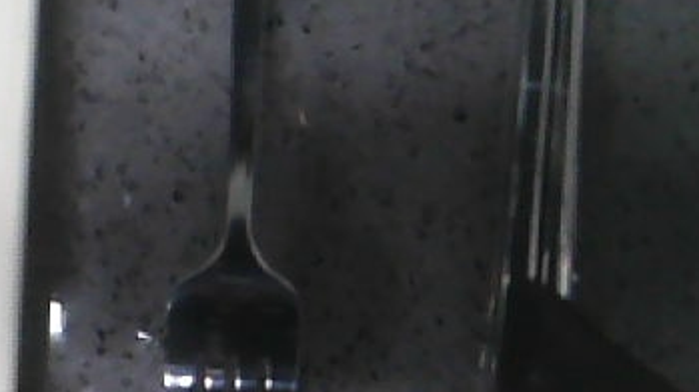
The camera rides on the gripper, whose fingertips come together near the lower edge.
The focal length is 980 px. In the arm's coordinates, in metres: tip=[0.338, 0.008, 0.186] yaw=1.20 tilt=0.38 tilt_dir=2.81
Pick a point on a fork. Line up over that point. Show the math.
Fork: pixel (233, 331)
Spot straight below the gripper: (251, 294)
Error right in the picture ≈ -0.004 m
Error up in the picture ≈ -0.007 m
Picture right, in the arm's axes = (cos(yaw), sin(yaw)) = (cos(1.20), sin(1.20)) = (0.362, 0.932)
Picture up, in the arm's axes = (-sin(yaw), cos(yaw)) = (-0.932, 0.362)
Move = error right * picture right + error up * picture up = -0.004 * (0.362, 0.932) + (-0.007) * (-0.932, 0.362) = (0.005, -0.006) m
Target = tip + move = (0.338, 0.008) + (0.005, -0.006) = (0.343, 0.002) m
Distance to move = sqrt(0.005^2 + (-0.006)^2) = 0.008 m
Lined up before the move (within 0.02 m)? 0.008 < 0.02, so yes
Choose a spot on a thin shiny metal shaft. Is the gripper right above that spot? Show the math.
Thin shiny metal shaft: pixel (539, 239)
Spot straight below the gripper: (251, 294)
Error right in the picture ≈ 0.054 m
Error up in the picture ≈ 0.009 m
Picture right, in the arm's axes = (cos(yaw), sin(yaw)) = (cos(1.20), sin(1.20)) = (0.362, 0.932)
Picture up, in the arm's axes = (-sin(yaw), cos(yaw)) = (-0.932, 0.362)
Move = error right * picture right + error up * picture up = 0.054 * (0.362, 0.932) + 0.009 * (-0.932, 0.362) = (0.011, 0.054) m
Target = tip + move = (0.338, 0.008) + (0.011, 0.054) = (0.349, 0.062) m
Distance to move = sqrt(0.011^2 + 0.054^2) = 0.055 m
Lined up (within 0.02 m)? 0.055 >= 0.02, so no
